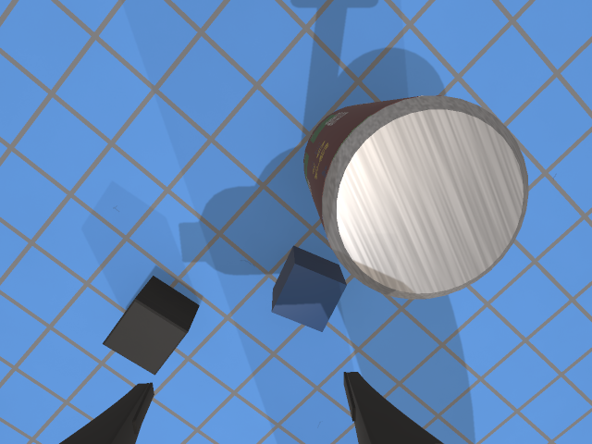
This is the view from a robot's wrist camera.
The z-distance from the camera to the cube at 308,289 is 22.8 centimeters.
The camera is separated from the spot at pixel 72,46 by 22.1 centimeters.
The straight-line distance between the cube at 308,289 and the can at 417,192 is 11.8 centimeters.
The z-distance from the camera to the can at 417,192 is 12.4 centimeters.
